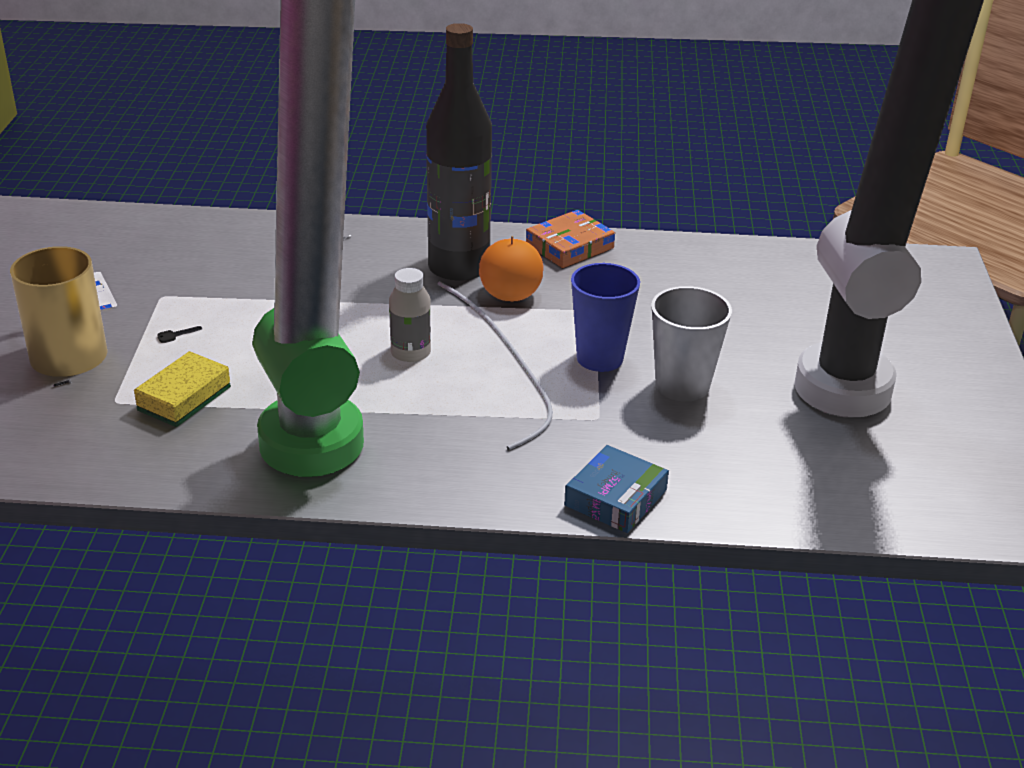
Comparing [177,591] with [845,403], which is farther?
[177,591]

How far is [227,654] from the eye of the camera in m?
2.290

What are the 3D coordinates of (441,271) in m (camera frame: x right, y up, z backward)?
(-0.085, 0.136, -1.664)

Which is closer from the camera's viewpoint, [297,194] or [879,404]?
[297,194]

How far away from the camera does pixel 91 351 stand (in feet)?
4.874

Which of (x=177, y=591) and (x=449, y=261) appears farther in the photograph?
(x=177, y=591)

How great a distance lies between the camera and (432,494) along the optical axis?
1338 mm

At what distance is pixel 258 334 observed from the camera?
1.330 m

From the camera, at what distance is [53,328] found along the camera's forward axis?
4.749 feet

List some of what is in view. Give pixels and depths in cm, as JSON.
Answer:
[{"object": "box", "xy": [570, 238], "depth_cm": 170.6}]

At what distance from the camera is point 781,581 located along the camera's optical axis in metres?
2.464

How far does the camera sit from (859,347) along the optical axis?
142.5cm

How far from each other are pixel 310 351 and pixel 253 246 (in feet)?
1.589

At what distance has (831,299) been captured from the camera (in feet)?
4.686

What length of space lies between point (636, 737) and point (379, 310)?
922mm

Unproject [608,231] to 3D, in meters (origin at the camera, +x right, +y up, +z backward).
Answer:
(0.120, 0.190, -1.722)

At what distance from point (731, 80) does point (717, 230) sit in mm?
975

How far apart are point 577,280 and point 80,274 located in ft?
1.718
